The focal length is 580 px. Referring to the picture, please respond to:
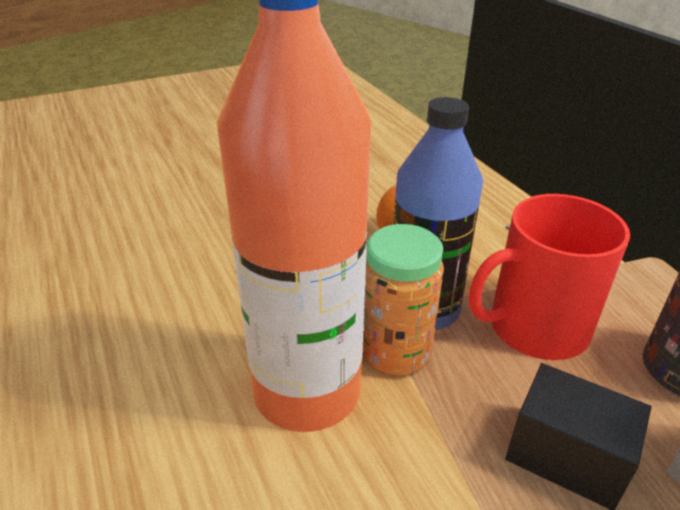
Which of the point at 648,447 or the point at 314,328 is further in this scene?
the point at 648,447

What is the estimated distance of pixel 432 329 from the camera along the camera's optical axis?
461 mm

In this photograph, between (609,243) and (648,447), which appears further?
(609,243)

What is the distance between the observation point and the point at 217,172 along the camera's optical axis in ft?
2.48

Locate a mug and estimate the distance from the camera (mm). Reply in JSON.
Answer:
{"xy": [550, 281], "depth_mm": 450}

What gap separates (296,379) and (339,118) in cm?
18.8

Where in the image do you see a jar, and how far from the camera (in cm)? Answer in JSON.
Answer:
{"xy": [401, 297], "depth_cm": 42.4}

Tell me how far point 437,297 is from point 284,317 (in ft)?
0.44

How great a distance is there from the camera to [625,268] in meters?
0.60

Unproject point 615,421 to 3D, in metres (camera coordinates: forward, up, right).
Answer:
(0.381, -0.109, 0.181)

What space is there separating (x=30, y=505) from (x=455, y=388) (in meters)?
0.32

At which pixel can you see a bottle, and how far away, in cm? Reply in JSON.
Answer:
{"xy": [443, 196], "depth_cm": 44.0}

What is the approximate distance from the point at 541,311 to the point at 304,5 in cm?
30.8

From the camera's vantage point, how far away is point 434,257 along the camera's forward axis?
0.42 m

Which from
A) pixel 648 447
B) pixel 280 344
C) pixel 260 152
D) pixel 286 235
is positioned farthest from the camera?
pixel 648 447

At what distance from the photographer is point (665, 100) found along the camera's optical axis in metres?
0.91

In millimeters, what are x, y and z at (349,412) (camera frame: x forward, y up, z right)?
(450, -123, 8)

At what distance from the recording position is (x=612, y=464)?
1.200ft

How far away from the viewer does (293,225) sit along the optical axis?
1.062 feet

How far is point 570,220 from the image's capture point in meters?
0.51
